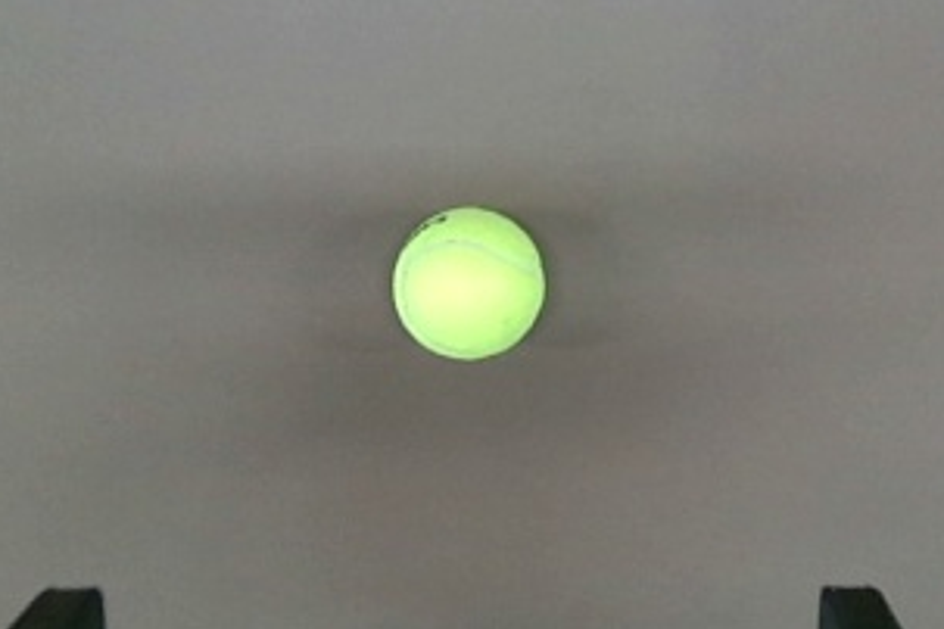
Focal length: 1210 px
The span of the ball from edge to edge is 0.064 m.
